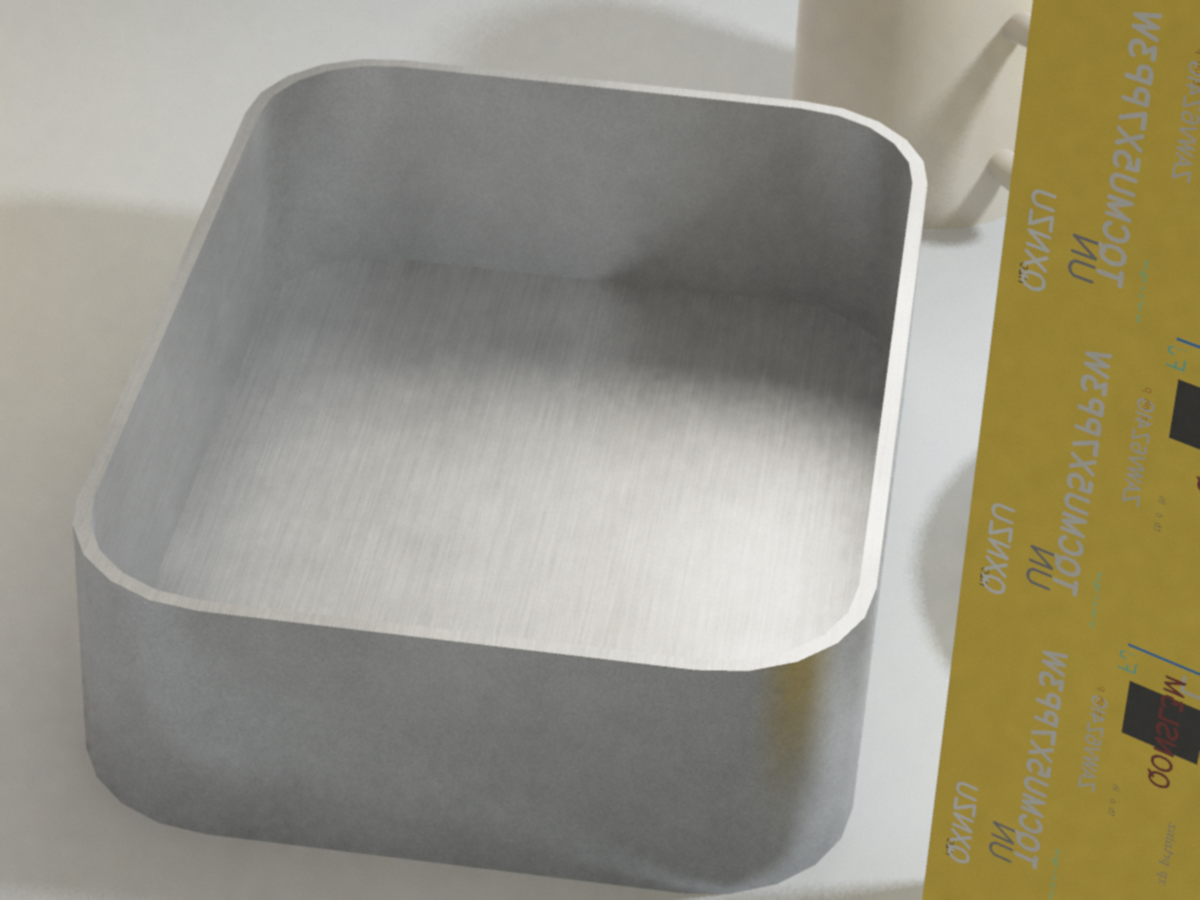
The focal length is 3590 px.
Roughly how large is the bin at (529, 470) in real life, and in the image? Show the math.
Actual size ≈ 19.7 cm
Edges: (111, 419), (888, 515)
Size in the image = √((888 - 111)² + (515 - 419)²) = 783 px
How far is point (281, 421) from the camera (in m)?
1.022
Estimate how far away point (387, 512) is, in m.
0.989
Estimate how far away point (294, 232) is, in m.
1.074
